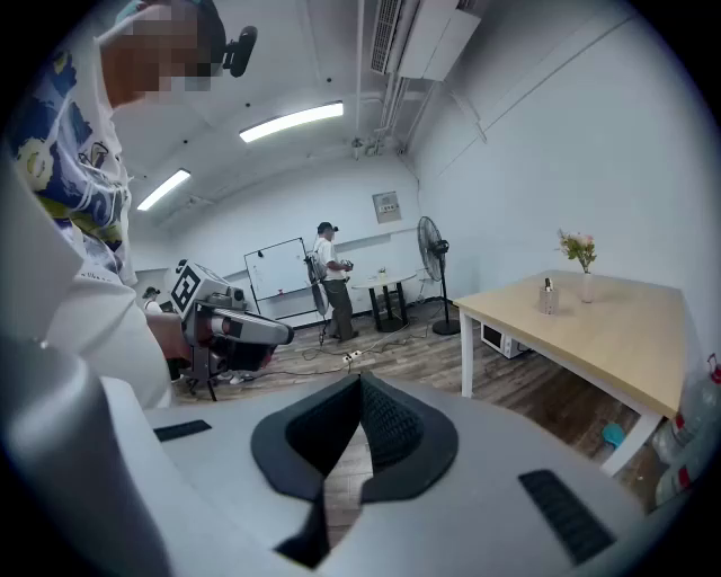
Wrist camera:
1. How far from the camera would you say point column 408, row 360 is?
Around 65.1 in.
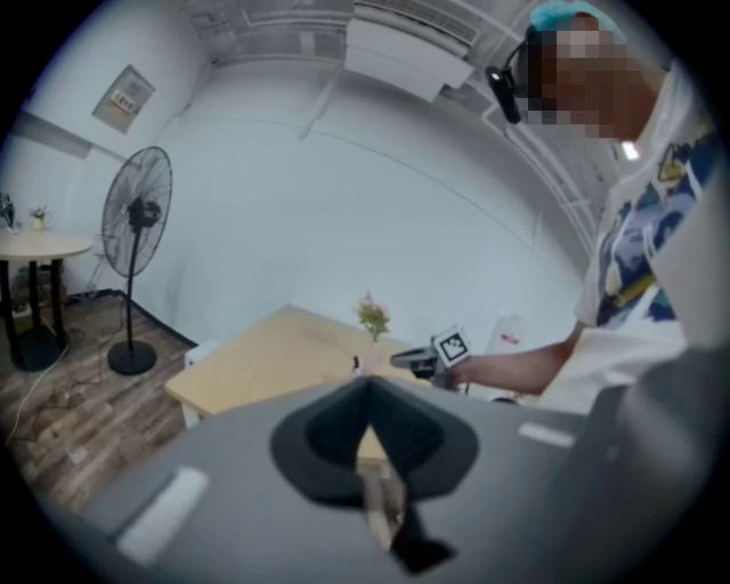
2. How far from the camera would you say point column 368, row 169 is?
Around 46.6 in.
